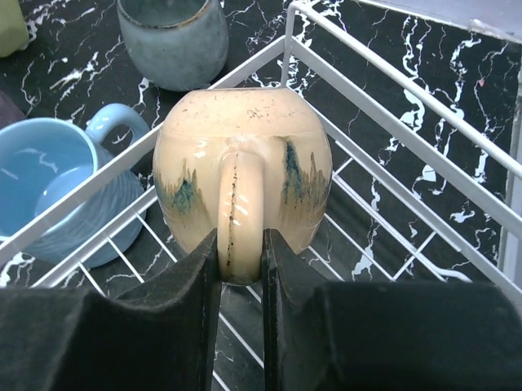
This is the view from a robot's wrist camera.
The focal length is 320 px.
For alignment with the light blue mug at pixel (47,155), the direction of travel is left.
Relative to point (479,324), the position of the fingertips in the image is higher.
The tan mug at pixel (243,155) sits 3.8 centimeters from the gripper's fingertips.
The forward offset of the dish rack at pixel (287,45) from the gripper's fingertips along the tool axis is 14.2 centimeters.
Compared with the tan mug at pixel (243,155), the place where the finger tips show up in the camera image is lower.
